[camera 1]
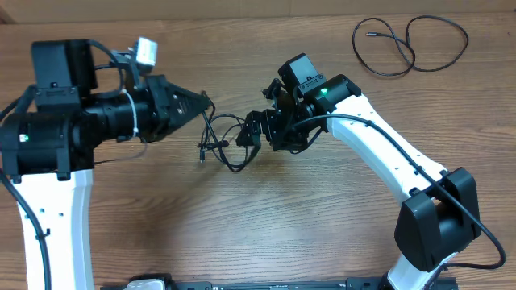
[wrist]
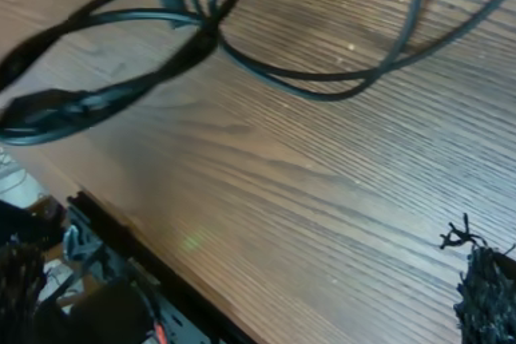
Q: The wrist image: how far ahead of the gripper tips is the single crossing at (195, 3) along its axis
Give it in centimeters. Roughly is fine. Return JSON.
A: {"answer_cm": 23}
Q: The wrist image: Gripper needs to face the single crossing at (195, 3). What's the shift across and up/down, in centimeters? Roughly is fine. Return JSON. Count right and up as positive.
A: {"right_cm": -4, "up_cm": 1}
